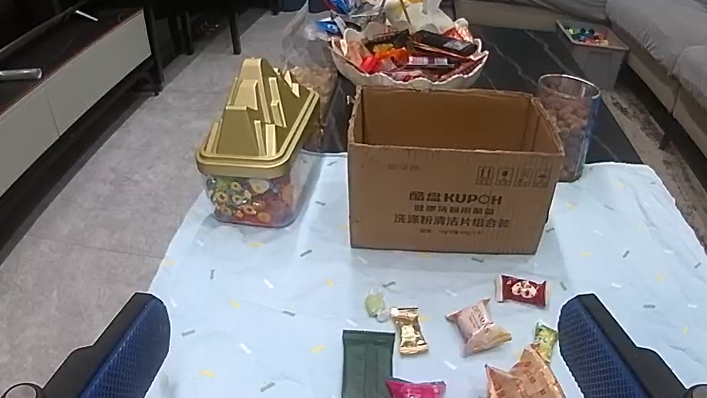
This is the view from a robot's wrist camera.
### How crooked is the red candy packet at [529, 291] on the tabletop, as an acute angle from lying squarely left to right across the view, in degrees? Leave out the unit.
22

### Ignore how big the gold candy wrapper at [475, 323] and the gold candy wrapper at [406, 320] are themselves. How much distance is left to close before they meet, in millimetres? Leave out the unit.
28

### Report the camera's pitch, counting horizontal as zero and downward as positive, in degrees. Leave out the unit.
38

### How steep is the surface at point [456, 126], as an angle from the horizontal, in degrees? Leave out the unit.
88

